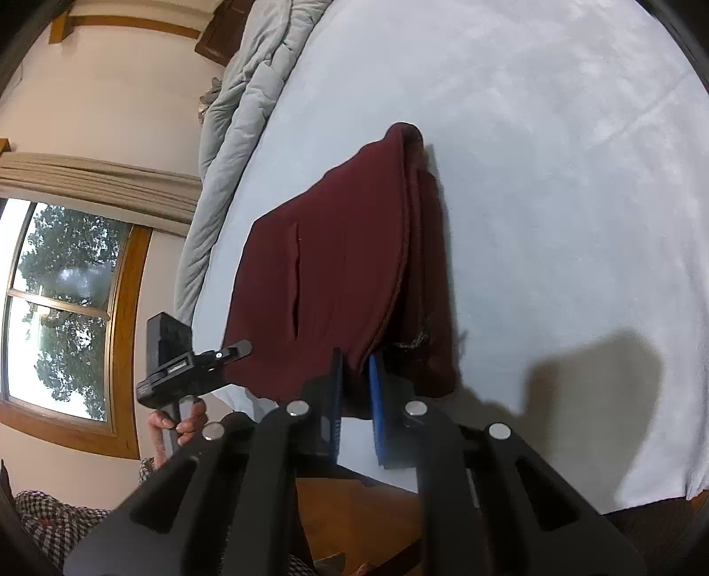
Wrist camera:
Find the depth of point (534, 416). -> around 0.118 m
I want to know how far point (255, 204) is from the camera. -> around 0.624 m
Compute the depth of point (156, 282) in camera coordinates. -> around 1.277 m
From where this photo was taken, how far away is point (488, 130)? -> around 0.164 m
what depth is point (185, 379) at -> around 0.229 m
